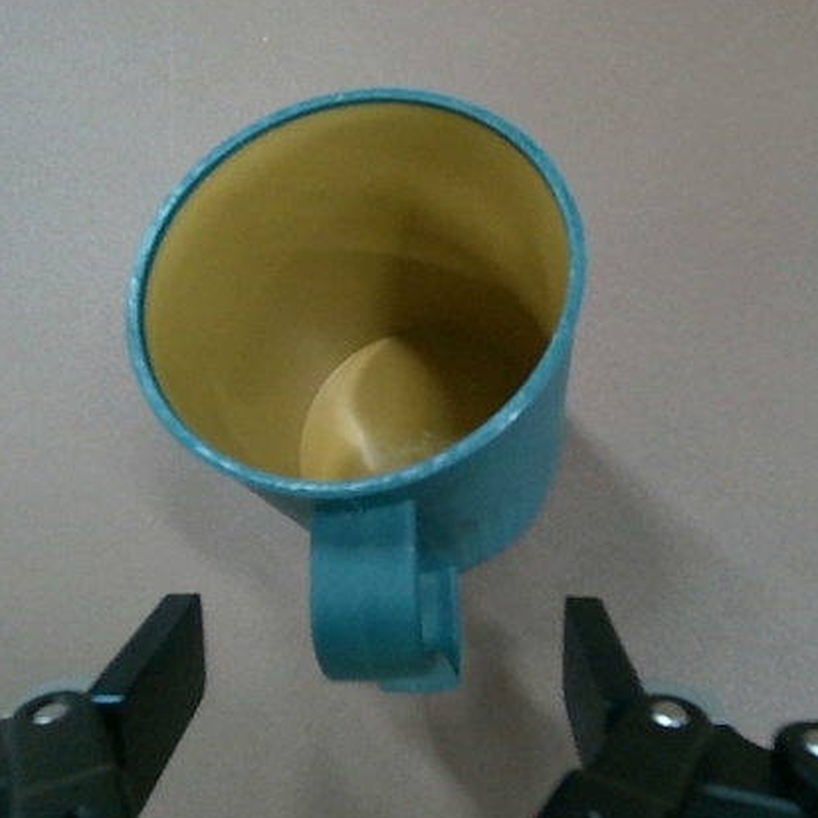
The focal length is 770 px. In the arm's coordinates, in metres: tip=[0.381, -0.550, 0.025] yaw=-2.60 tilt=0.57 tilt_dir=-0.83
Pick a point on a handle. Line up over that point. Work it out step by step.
Handle: pixel (381, 613)
Spot straight below the gripper: (382, 653)
Error right in the image ~ 0.009 m
Error up in the image ~ 0.000 m
Image right, in the arm's axes = (cos(yaw), sin(yaw)) = (cos(-2.60), sin(-2.60)) = (-0.857, -0.516)
Image up, in the arm's axes = (-sin(yaw), cos(yaw)) = (0.516, -0.857)
Move = error right * image right + error up * image up = 0.009 * (-0.857, -0.516) + 0.000 * (0.516, -0.857) = (-0.008, -0.005) m
New position = tip + move = (0.381, -0.550) + (-0.008, -0.005) = (0.373, -0.555) m
Length of the move = sqrt((-0.008)**2 + (-0.005)**2) = 0.009 m
Lined up before the move (within 0.02 m)? 0.009 < 0.02, so yes
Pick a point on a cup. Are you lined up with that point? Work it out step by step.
Cup: pixel (355, 286)
Spot straight below the gripper: (382, 653)
Error right in the image ~ -0.008 m
Error up in the image ~ 0.092 m
Image right, in the arm's axes = (cos(yaw), sin(yaw)) = (cos(-2.60), sin(-2.60)) = (-0.857, -0.516)
Image up, in the arm's axes = (-sin(yaw), cos(yaw)) = (0.516, -0.857)
Move = error right * image right + error up * image up = -0.008 * (-0.857, -0.516) + 0.092 * (0.516, -0.857) = (0.054, -0.075) m
New position = tip + move = (0.381, -0.550) + (0.054, -0.075) = (0.435, -0.625) m
Length of the move = sqrt(0.054**2 + (-0.075)**2) = 0.092 m
Lined up (within 0.02 m)? 0.092 >= 0.02, so no
